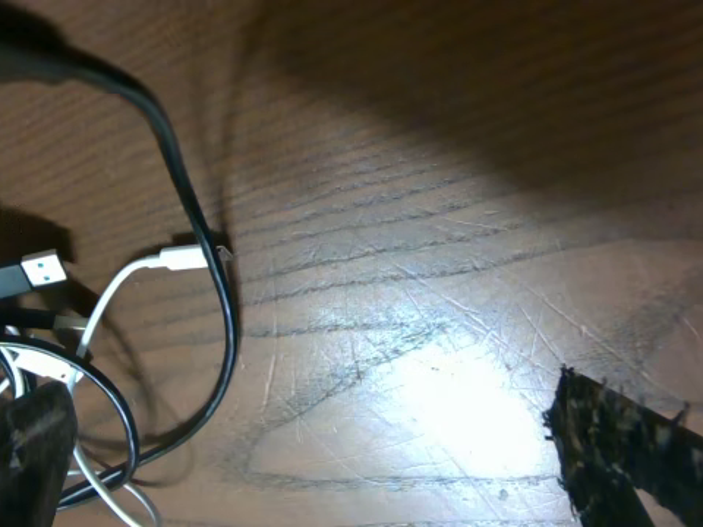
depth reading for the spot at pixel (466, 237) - 144 millimetres
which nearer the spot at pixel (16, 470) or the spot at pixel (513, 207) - the spot at pixel (16, 470)
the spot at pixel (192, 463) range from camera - 191 millimetres
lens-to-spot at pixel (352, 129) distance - 140 millimetres
